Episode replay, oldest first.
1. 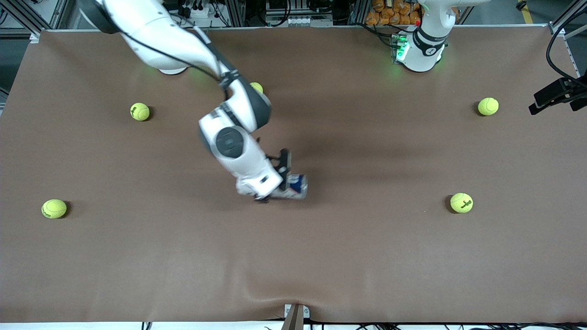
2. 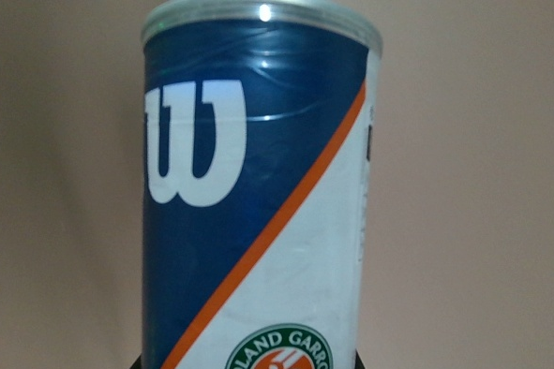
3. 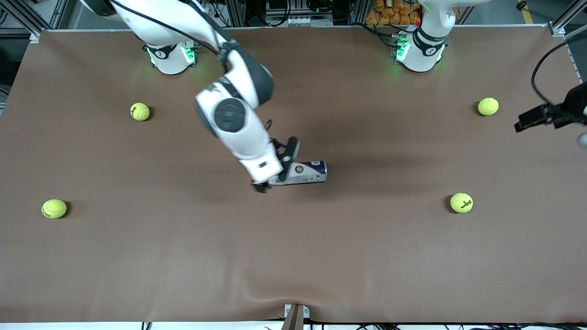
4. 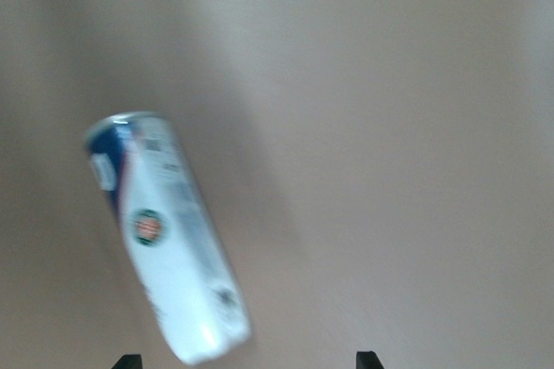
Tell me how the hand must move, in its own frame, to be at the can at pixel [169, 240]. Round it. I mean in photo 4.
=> To get to the can at pixel [169, 240]: 7 cm left, 4 cm up and 12 cm forward.
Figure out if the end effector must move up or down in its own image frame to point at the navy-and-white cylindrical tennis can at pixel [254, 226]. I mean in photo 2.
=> Up, in its own frame.
